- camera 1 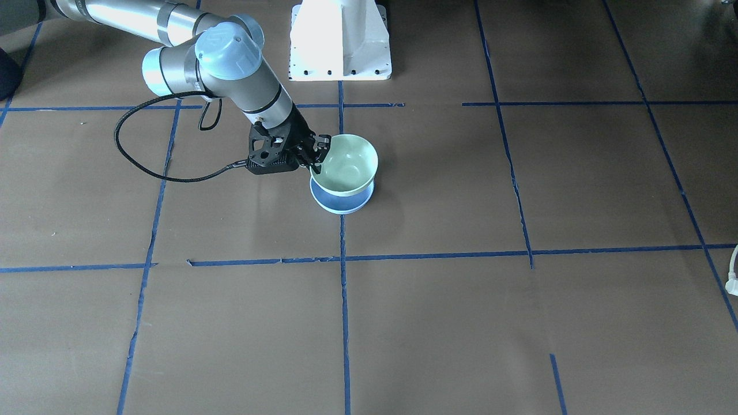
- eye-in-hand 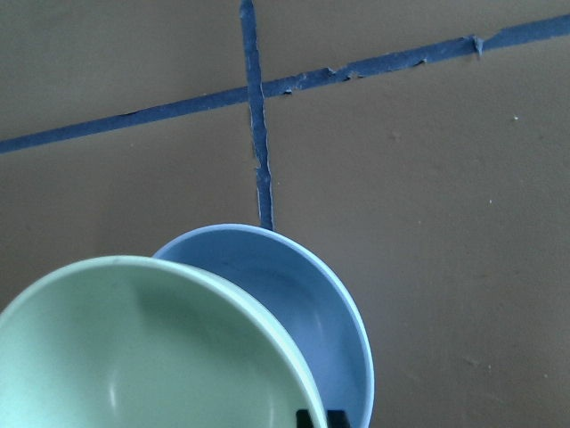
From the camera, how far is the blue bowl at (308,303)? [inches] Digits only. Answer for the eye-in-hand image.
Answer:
9.5
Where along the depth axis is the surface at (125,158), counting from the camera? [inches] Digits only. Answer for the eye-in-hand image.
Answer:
11.4
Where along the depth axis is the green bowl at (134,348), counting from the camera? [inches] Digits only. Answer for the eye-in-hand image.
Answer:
7.6
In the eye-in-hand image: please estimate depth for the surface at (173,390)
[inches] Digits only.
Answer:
7.5
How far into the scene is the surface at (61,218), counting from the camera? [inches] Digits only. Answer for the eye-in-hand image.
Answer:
12.2
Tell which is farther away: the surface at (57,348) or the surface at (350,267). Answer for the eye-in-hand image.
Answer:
surface at (350,267)
